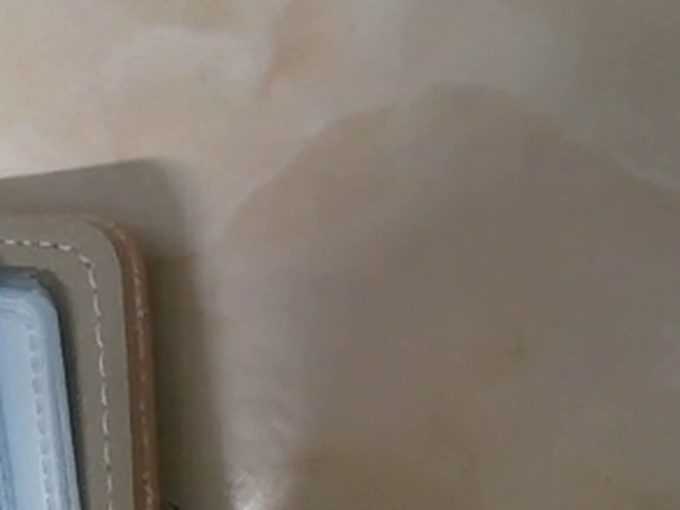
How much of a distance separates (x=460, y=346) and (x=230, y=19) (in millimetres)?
36

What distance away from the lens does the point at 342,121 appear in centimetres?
8.2

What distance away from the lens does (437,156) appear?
0.263 ft

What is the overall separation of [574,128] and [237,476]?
47 mm

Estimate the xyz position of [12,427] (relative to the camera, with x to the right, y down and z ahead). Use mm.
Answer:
(-33, 18, 90)

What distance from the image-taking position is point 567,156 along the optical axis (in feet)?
0.252

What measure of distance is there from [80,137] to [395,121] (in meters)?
0.033

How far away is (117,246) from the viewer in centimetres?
8.8

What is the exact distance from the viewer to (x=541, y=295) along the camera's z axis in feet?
0.261

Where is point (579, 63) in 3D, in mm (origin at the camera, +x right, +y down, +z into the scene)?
(19, -15, 75)

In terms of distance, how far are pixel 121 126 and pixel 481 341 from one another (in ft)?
0.132

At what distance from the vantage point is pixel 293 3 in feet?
0.268

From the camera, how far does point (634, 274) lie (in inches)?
3.02

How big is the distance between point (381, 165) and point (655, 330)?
2.7 centimetres

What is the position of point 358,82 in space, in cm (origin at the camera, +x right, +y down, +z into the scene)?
(0.2, -1.5, 8.1)

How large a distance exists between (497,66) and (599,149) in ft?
0.036

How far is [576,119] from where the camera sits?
2.99 inches

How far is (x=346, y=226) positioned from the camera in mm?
84
